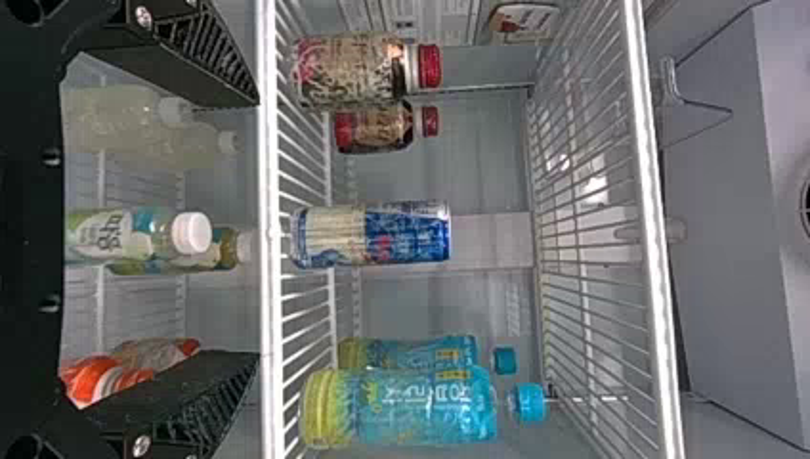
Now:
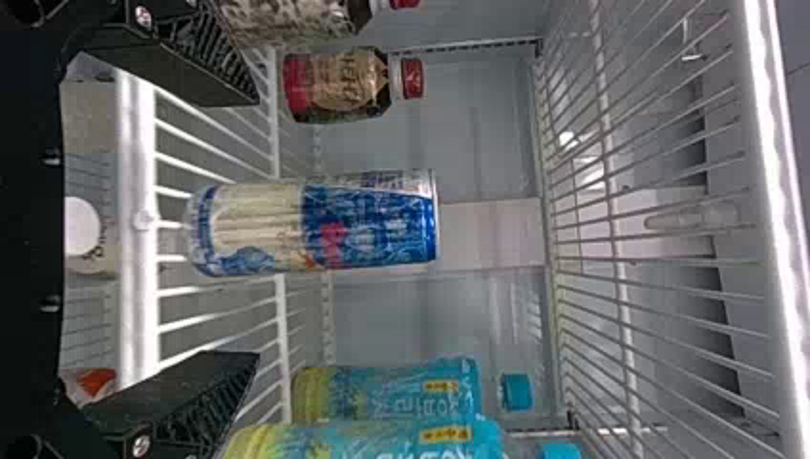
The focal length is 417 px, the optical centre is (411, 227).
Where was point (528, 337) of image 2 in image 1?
[518, 325]
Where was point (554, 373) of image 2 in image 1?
[540, 355]
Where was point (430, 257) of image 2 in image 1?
[445, 257]
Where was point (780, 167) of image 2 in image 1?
[653, 207]
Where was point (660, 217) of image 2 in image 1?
[625, 229]
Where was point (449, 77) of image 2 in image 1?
[458, 112]
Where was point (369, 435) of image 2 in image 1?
[401, 376]
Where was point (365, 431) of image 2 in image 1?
[398, 374]
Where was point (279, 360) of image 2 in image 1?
[330, 332]
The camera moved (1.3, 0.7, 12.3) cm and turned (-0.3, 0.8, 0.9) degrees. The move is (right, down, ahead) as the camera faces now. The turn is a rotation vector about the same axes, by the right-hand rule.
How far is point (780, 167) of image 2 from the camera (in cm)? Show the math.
Same point in image 1: (653, 207)
Lens distortion: small
Corrected for the turn = (653, 207) rotated by (0.3, -0.8, -0.9) degrees = (645, 201)
Parallax in x = 645 − 780 = -135 px
Pixels from centre = 645 − 411 = 234 px
Depth = (focal length × move right − pixels from centre × move ahead) / parallax = (417 × 1.3 − 234 × 12.3) / (-135) = (542.1 − 2878.2) / (-135) = -2336.1 / (-135) = 17.3 cm
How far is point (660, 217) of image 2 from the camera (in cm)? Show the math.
Same point in image 1: (625, 229)
Lens distortion: small
Corrected for the turn = (625, 229) rotated by (0.3, -0.8, -0.9) degrees = (618, 224)
Parallax in x = 618 − 660 = -42 px
Pixels from centre = 618 − 411 = 207 px
Depth = (focal length × move right − pixels from centre × move ahead) / parallax = (417 × 1.3 − 207 × 12.3) / (-42) = (542.1 − 2546.1) / (-42) = -2004 / (-42) = 47.7 cm
